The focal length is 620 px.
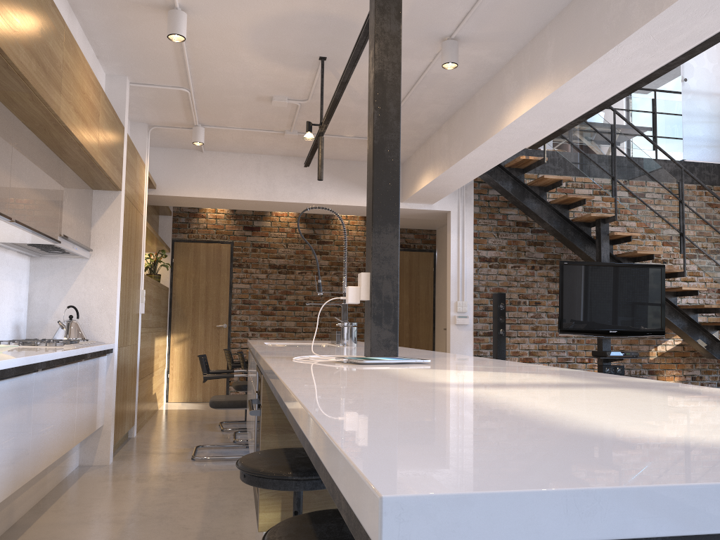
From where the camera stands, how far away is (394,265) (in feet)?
7.08

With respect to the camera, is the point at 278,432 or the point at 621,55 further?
the point at 621,55

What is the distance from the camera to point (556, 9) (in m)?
3.61

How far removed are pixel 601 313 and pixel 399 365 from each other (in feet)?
17.1

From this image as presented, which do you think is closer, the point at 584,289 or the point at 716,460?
the point at 716,460

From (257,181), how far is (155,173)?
41.6 inches

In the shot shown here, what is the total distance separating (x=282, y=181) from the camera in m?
6.80

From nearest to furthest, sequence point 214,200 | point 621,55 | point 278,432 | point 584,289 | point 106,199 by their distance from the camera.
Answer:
point 278,432 < point 621,55 < point 106,199 < point 584,289 < point 214,200

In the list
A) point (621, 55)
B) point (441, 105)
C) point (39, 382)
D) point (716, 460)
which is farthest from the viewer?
point (441, 105)

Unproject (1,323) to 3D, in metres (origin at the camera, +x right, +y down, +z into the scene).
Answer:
(-2.27, 0.28, 3.95)

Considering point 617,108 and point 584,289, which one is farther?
point 617,108

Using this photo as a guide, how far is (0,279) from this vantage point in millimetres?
3912

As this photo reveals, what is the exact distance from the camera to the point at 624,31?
9.91 feet

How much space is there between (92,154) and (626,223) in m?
6.20

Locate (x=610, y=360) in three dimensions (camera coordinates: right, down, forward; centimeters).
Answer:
(259, 84, 645)

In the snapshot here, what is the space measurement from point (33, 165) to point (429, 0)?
2335mm

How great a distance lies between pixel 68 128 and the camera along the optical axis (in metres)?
3.15

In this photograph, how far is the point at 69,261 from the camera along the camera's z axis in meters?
4.52

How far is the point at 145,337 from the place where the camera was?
20.1ft

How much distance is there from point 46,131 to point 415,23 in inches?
86.3

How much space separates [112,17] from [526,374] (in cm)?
350

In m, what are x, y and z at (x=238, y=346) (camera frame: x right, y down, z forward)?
(-1.61, 0.89, 8.30)

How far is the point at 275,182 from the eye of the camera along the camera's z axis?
22.3 feet
